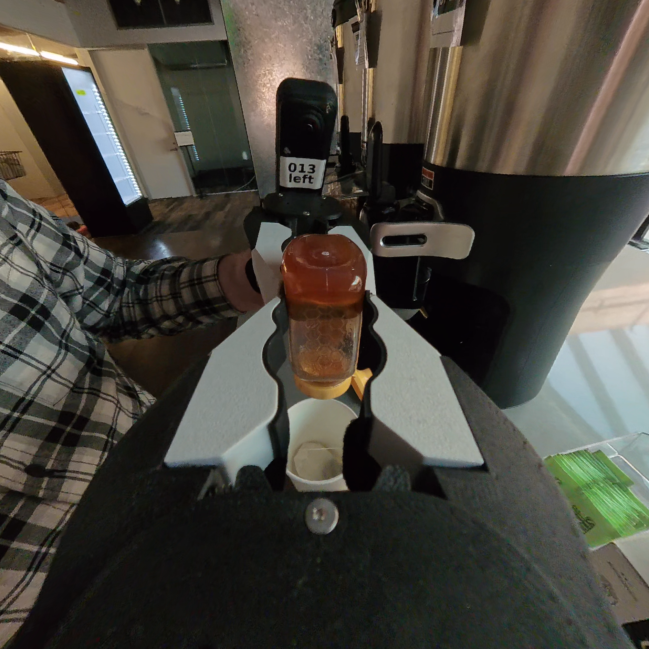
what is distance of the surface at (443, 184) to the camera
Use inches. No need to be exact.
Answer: 11 inches
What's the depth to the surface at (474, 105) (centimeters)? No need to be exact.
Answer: 24 centimeters
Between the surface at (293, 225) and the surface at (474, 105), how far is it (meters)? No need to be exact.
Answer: 0.19 meters
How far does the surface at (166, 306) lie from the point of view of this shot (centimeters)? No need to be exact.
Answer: 36 centimeters
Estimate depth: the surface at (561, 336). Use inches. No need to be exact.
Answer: 13 inches
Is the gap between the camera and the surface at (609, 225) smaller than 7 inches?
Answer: nope
